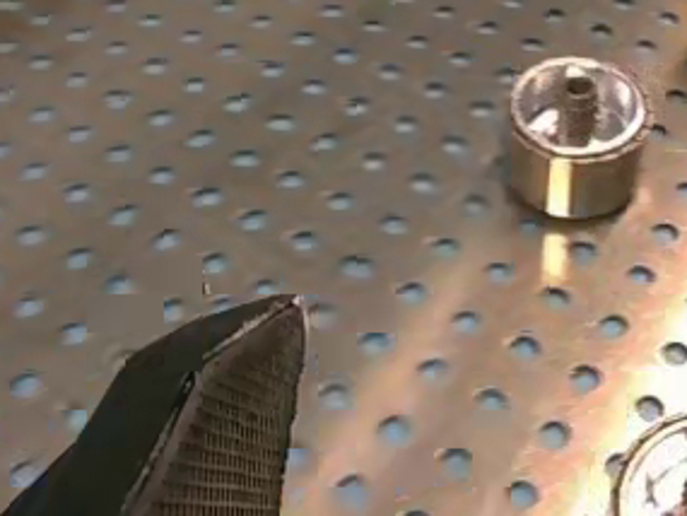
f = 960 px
### Does the gap between the lens and pixel x=394, y=223 exceed 200 millimetres?
yes

### So how far away from us is pixel x=109, y=39 in this picture? (Unit: millimetres)
295 millimetres

### From where this photo was taken, how far away is pixel x=3, y=104? (Unit: millimetres)
284 millimetres

### How much distance lies between pixel x=601, y=59 and pixel x=394, y=223, point to point? (Unit: millimetres)
82 millimetres

### What's the spatial distance between pixel x=109, y=39 and pixel x=87, y=266? (Unit: millimetres)
83 millimetres

### What's farther from the viewpoint: pixel x=20, y=232 or pixel x=555, y=473?
pixel x=20, y=232

### Along the viewing direction, how far away is pixel x=87, y=266? (Unit: millimetres)
247 millimetres

### Please estimate how far pixel x=555, y=473 lies from pixel x=20, y=232. (Unit: millimetres)
147 millimetres

